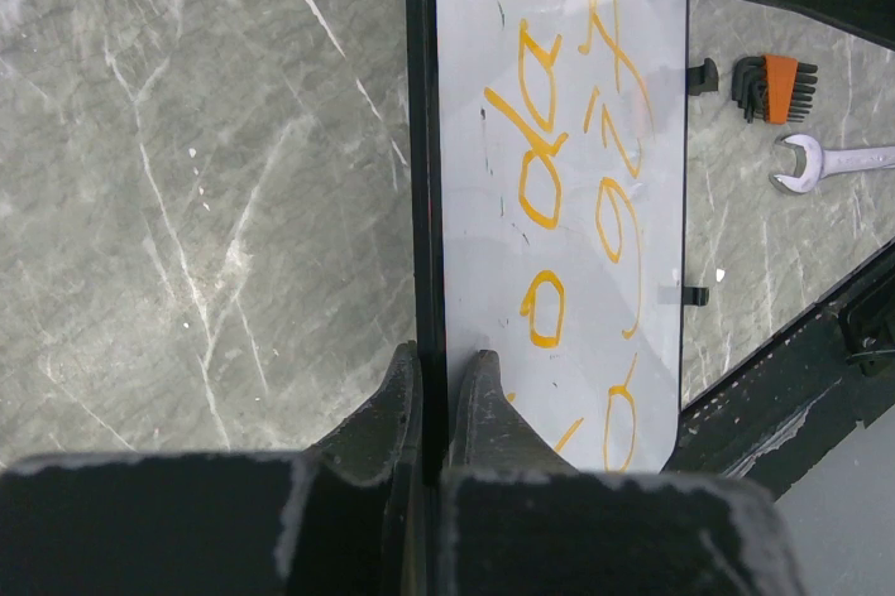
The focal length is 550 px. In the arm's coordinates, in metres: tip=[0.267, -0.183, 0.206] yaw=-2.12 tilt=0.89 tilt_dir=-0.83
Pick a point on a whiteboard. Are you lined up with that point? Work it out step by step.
Whiteboard: at (561, 59)
Spot straight below the gripper: (363, 311)
Gap right in the image ~ 0.045 m
Gap up in the image ~ 0.097 m
Image right, in the arm's axes = (cos(yaw), sin(yaw)) = (cos(-2.12), sin(-2.12)) = (-0.522, -0.853)
Image up, in the arm's axes = (-sin(yaw), cos(yaw)) = (0.853, -0.522)
Move = gap right * image right + gap up * image up = 0.045 * (-0.522, -0.853) + 0.097 * (0.853, -0.522) = (0.059, -0.089) m
New position = tip + move = (0.267, -0.183) + (0.059, -0.089) = (0.326, -0.272) m
Distance to move = sqrt(0.059**2 + (-0.089)**2) = 0.107 m
Lined up (within 0.02 m)? 0.107 >= 0.02, so no
